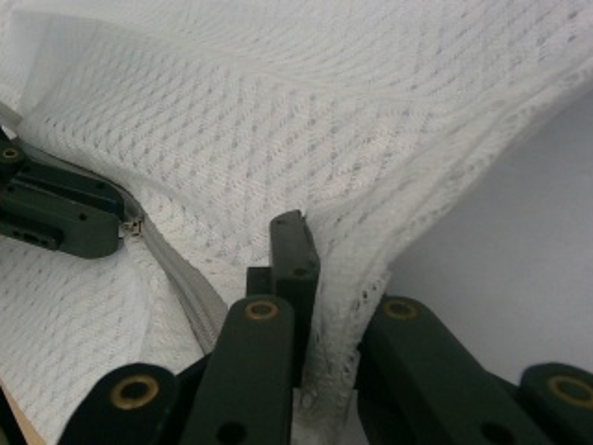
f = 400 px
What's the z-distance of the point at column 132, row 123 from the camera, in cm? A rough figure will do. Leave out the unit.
18
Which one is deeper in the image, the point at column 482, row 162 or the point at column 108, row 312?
point at column 108, row 312
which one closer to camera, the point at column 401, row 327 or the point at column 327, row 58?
point at column 401, row 327
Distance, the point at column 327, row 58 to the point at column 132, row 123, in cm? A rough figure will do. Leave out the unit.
9
